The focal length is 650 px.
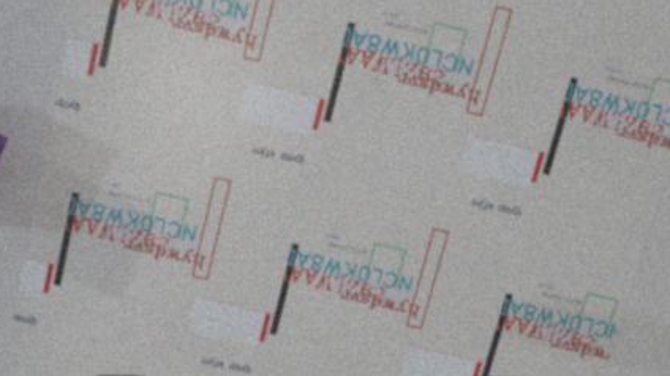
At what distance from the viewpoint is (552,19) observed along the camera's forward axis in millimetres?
222

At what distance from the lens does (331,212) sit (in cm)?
22.6

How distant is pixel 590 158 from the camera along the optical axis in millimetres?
232

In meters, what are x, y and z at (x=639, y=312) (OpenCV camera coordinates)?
(0.107, 0.044, 0.245)

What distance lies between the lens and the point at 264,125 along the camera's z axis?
0.218 m

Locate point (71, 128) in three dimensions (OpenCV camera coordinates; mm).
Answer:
(-89, -20, 211)

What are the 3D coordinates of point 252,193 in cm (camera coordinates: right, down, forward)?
(-2.9, 0.2, 22.2)

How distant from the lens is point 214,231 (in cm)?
22.3

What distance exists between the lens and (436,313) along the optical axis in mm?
237

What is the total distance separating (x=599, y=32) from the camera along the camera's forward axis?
0.225m

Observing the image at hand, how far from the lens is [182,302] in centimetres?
22.6

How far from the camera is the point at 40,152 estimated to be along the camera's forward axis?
0.211 m
